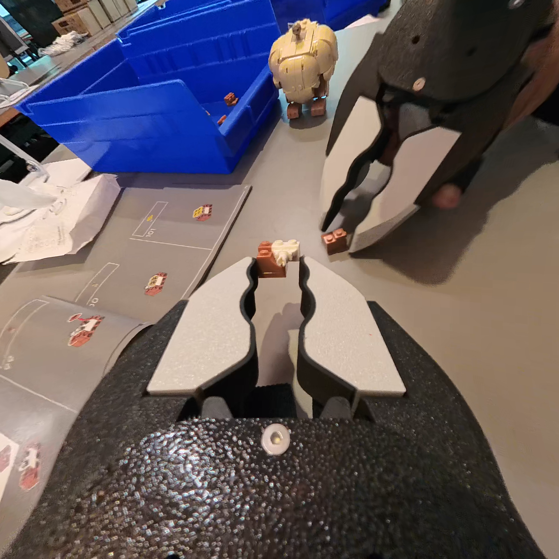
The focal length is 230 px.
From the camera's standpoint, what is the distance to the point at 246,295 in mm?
96

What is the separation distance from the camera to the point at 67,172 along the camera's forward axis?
1.308 feet

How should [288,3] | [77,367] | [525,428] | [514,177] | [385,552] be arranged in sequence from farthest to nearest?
[288,3] → [514,177] → [77,367] → [525,428] → [385,552]

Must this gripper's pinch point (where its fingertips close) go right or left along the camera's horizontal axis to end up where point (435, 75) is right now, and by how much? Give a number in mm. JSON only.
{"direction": "right", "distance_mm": 87}

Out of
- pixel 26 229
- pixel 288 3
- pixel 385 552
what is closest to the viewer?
pixel 385 552

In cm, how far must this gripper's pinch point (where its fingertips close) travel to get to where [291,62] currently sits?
25.7

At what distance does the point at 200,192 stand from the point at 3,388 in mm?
238

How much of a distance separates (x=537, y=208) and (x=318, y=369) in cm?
22.6

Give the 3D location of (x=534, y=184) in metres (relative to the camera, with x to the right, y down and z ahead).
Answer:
(0.203, -0.075, 0.186)

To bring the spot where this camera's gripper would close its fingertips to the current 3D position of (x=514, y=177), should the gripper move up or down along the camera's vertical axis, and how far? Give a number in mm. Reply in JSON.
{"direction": "up", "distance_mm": 74}

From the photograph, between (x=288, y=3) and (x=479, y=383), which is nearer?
(x=479, y=383)

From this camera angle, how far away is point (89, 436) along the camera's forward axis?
5.3 centimetres

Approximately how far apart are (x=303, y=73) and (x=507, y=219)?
250mm

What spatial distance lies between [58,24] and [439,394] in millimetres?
3170

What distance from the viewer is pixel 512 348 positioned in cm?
13.5

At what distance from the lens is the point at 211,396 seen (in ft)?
0.207

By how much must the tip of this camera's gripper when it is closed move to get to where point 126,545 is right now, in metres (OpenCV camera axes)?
(-0.023, 0.052, -0.106)

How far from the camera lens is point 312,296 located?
9.5 cm

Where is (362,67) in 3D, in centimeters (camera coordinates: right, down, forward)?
(5.4, -13.9, 15.4)

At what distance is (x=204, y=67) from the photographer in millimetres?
371

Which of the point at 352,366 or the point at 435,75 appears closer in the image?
the point at 352,366

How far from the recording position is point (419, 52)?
0.431 ft

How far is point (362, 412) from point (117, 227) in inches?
13.08

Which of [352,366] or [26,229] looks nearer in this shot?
[352,366]

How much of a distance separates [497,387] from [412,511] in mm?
132

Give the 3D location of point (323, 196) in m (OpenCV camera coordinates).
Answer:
(0.035, -0.066, 0.184)

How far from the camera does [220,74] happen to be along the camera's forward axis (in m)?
0.373
